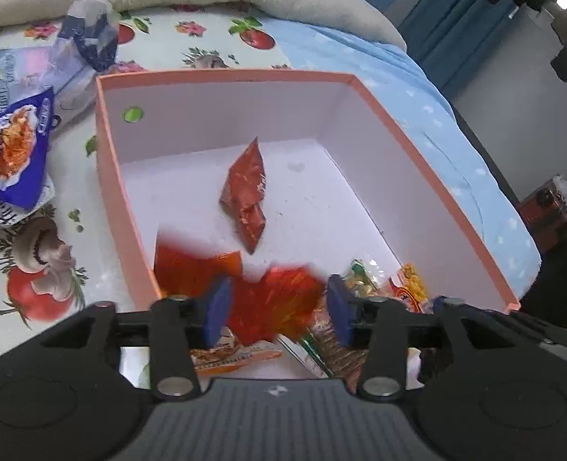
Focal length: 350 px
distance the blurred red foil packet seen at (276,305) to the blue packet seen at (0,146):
28.9 centimetres
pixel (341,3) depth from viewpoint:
68.0 centimetres
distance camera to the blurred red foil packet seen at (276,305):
15.6 centimetres
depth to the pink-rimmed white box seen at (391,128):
38.0 centimetres
